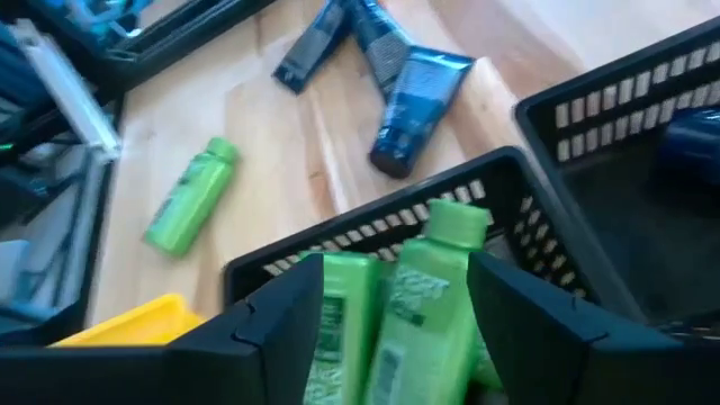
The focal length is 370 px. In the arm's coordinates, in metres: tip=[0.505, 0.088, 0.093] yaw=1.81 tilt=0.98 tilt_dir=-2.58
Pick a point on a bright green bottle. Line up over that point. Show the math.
Bright green bottle: at (183, 213)
Going straight down, the gripper lands at: (434, 295)
Offset right in the picture ≈ -0.188 m
Offset up in the picture ≈ 0.091 m
Picture right, in the arm's axes = (cos(yaw), sin(yaw)) = (cos(1.81), sin(1.81)) = (-0.237, 0.972)
Picture up, in the arm's axes = (-sin(yaw), cos(yaw)) = (-0.972, -0.237)
Move = offset right × picture right + offset up × picture up = -0.188 × (-0.237, 0.972) + 0.091 × (-0.972, -0.237) = (-0.044, -0.204) m
New position = tip + move = (0.505, 0.088) + (-0.044, -0.204) = (0.461, -0.116) m
Length of the move = √((-0.044)² + (-0.204)²) = 0.209 m
Lined up to begin with (within 0.02 m)? 0.209 ≥ 0.02, so no
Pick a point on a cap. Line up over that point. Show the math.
Cap: at (456, 226)
Going straight down, the gripper lands at: (434, 295)
Offset right in the picture ≈ 0.012 m
Offset up in the picture ≈ 0.024 m
Picture right, in the arm's axes = (cos(yaw), sin(yaw)) = (cos(1.81), sin(1.81)) = (-0.237, 0.972)
Picture up, in the arm's axes = (-sin(yaw), cos(yaw)) = (-0.972, -0.237)
Move = offset right × picture right + offset up × picture up = 0.012 × (-0.237, 0.972) + 0.024 × (-0.972, -0.237) = (-0.026, 0.006) m
New position = tip + move = (0.505, 0.088) + (-0.026, 0.006) = (0.479, 0.094) m
Length of the move = √((-0.026)² + 0.006²) = 0.027 m
Lined up to begin with (within 0.02 m)? 0.027 ≥ 0.02, so no
